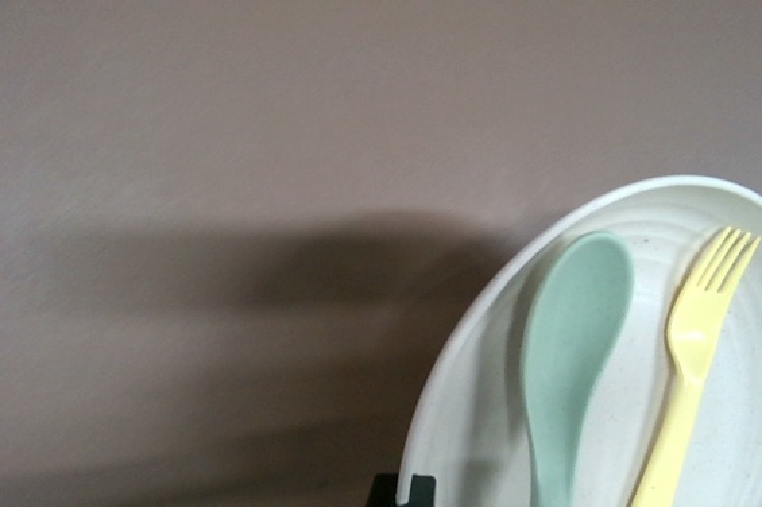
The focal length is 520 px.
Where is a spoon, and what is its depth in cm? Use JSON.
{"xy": [580, 308], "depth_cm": 16.8}
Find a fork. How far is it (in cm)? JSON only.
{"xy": [696, 316], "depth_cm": 19.5}
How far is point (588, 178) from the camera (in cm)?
26.1
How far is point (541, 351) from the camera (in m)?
0.167
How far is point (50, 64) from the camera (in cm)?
16.3
